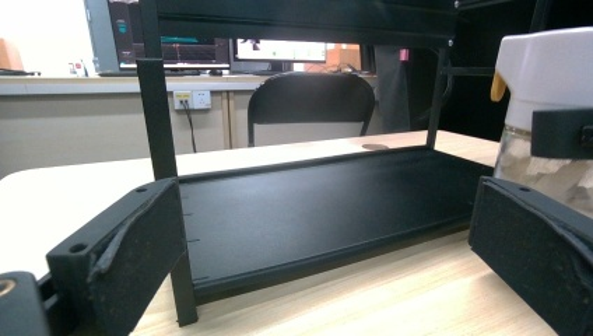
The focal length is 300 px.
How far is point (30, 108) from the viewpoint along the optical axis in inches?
48.07

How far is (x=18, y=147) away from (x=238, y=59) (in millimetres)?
1202

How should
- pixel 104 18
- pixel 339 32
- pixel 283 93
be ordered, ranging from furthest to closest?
pixel 104 18
pixel 283 93
pixel 339 32

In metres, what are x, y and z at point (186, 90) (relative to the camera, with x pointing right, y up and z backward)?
(-0.524, 0.373, -1.447)

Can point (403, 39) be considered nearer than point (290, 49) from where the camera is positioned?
Yes

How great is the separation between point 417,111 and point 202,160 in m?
1.468

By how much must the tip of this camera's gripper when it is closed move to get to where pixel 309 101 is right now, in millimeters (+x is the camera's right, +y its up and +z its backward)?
(36, 242, -954)

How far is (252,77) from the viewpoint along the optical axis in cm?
156.9

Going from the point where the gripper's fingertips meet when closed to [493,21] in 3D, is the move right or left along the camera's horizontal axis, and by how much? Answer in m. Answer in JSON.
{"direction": "right", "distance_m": 0.791}

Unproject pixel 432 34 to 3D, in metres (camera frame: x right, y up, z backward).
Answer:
(0.168, 0.166, -0.374)

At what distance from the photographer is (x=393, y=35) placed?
1.153ft

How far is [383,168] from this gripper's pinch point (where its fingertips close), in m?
0.302

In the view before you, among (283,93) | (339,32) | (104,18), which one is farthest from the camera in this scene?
(104,18)

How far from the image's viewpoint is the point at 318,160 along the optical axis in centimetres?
41.0

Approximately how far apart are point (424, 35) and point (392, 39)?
49 millimetres

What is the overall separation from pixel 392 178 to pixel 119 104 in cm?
137.4

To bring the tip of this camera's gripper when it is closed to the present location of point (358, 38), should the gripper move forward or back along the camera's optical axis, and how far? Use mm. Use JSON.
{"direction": "forward", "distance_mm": 223}

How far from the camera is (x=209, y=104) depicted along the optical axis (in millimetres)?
1510

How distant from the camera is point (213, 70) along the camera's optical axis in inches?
74.10

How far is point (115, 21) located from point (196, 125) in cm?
69.2

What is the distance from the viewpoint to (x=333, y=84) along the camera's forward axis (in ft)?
3.429

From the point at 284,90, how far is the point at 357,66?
5.307 feet

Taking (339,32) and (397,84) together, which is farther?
(397,84)

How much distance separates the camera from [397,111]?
167.6cm

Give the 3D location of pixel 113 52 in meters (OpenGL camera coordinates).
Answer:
(-1.017, 0.646, -1.681)

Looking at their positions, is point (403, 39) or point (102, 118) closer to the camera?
point (403, 39)

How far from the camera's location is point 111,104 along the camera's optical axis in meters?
1.336
